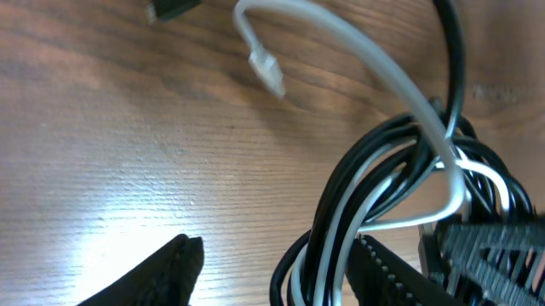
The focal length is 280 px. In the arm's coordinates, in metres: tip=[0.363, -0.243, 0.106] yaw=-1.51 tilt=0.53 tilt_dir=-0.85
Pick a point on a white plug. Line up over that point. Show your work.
White plug: pixel (264, 63)
Going straight down, the gripper lands at: (205, 179)
Error right in the image ≈ 0.043 m
Error up in the image ≈ 0.084 m
Image right, in the arm's axes = (cos(yaw), sin(yaw)) = (cos(-1.51), sin(-1.51)) = (0.061, -0.998)
Image up, in the arm's axes = (-sin(yaw), cos(yaw)) = (0.998, 0.061)
Move = error right × image right + error up × image up = 0.043 × (0.061, -0.998) + 0.084 × (0.998, 0.061) = (0.086, -0.038) m
Goal = tip + move = (0.363, -0.243) + (0.086, -0.038) = (0.449, -0.281) m
Length of the move = √(0.086² + (-0.038)²) = 0.094 m
Lined up before the move (within 0.02 m)? 0.094 ≥ 0.02, so no
